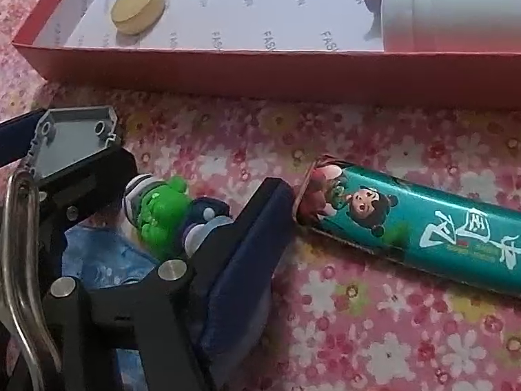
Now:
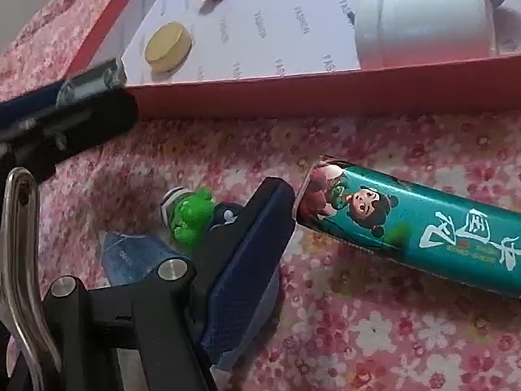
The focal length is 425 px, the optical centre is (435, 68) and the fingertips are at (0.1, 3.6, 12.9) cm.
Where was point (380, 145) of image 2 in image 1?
[392, 140]
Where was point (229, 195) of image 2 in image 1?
[206, 187]
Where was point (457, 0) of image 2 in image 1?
out of view
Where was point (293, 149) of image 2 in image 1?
[286, 138]
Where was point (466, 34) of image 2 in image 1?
[512, 23]
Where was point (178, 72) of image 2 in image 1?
[148, 36]
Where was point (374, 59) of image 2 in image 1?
[404, 42]
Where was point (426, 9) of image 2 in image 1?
out of view
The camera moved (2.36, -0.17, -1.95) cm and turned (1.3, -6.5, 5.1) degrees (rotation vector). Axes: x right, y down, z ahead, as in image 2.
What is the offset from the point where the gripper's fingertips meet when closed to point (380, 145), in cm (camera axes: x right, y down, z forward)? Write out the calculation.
Match in image 1: (392, 140)
Lens distortion: small
Corrected for the turn = (392, 140) rotated by (-1.3, 6.5, -5.1) degrees = (447, 151)
Disparity in x = 447 − 380 = 67 px
Pixels from centre = 447 − 435 = 12 px
Depth = (focal length × move right − pixels from centre × move ahead) ÷ disparity = (425 × 2.36 − 12 × (-1.95)) ÷ 67 = (1003 − (-23.4)) ÷ 67 = 1026.4 ÷ 67 = 15.3 cm
Right of the camera = (x − centre x) × depth ÷ focal length = (380 − 435) × 15.3 ÷ 425 = -2.0 cm
Down from the camera = (y − centre y) × depth ÷ focal length = (145 − 68) × 15.3 ÷ 425 = 2.8 cm
From the fingertips = (right, down, depth) − fingertips = (-2.0, 2.8, 15.3) − (0.1, 3.6, 12.9) = (-2.1, -0.8, 2.4) cm
Is that point where the fingertips would close? no
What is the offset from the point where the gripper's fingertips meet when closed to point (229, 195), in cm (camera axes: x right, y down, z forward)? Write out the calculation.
Match in image 1: (206, 187)
Lens distortion: significant, but it mostly cancels in the depth
Corrected for the turn = (206, 187) rotated by (-1.3, 6.5, -5.1) degrees = (275, 208)
Disparity in x = 275 − 229 = 46 px
Pixels from centre = 275 − 435 = -160 px
Depth = (focal length × move right − pixels from centre × move ahead) ÷ disparity = (425 × 2.36 − (-160) × (-1.95)) ÷ 46 = (1003 − 312) ÷ 46 = 691 ÷ 46 = 15.0 cm
Right of the camera ≈ -8.2 cm
Down from the camera ≈ 5.1 cm
From the fingertips = (right, down, depth) − fingertips = (-8.2, 5.1, 15.0) − (0.1, 3.6, 12.9) = (-8.3, 1.5, 2.1) cm
Is that point where the fingertips would close? no
